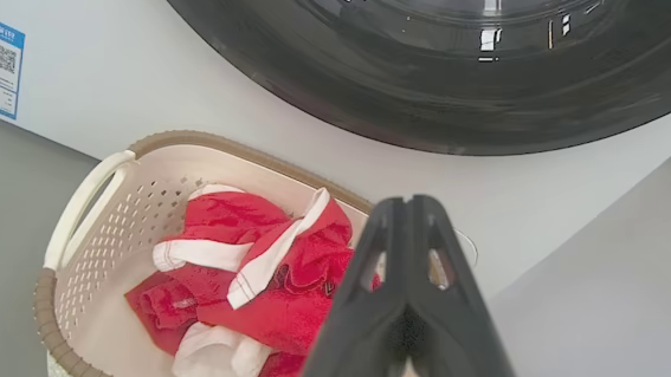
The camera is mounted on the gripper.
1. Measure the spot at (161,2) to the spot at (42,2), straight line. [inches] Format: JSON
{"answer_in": 3.8}
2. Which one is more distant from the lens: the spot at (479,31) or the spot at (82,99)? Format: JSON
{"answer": "spot at (82,99)"}
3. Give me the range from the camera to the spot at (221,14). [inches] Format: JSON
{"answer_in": 15.3}
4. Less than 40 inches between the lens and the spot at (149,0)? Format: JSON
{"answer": true}
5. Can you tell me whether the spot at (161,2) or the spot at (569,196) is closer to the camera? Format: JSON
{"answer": "spot at (161,2)"}
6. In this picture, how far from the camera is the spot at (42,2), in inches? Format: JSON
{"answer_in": 17.6}
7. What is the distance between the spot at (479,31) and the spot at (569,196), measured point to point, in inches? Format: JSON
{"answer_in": 7.5}
